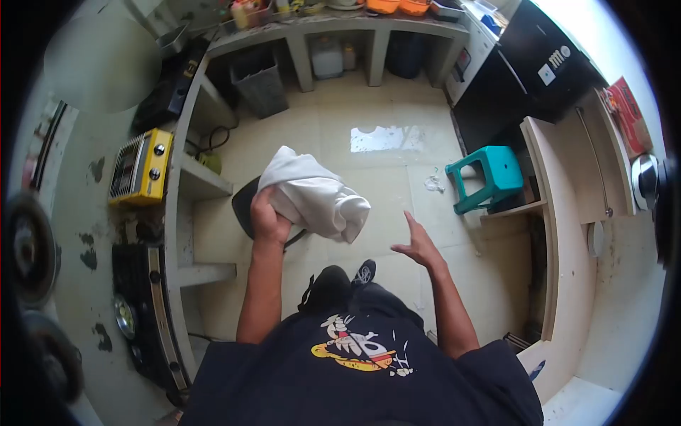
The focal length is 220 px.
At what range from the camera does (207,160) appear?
1.332 m

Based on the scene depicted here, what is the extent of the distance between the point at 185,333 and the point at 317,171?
102.8cm

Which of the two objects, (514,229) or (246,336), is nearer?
(246,336)

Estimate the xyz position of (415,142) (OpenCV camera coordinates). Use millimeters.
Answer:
(562, -551, 1517)

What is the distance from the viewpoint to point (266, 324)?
1.083 feet

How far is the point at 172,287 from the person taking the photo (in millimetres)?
740

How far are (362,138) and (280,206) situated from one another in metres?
1.277

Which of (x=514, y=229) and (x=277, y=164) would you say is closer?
(x=277, y=164)

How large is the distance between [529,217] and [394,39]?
5.751ft

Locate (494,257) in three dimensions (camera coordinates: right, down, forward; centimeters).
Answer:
(117.5, 31.8, 134.0)

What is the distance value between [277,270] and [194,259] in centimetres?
152.2

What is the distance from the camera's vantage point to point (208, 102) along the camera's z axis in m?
1.253

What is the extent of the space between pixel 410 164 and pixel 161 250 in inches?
62.92

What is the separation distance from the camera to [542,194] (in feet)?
2.434

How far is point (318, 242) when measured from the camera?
1538 millimetres

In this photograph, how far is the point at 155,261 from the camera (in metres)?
0.651

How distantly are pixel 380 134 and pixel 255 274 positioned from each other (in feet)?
4.630

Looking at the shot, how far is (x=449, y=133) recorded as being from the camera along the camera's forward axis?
149.8 cm

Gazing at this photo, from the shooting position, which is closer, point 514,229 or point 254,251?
point 254,251

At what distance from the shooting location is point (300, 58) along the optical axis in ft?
4.041

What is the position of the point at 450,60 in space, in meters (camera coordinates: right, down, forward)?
(0.867, -1.232, 1.237)
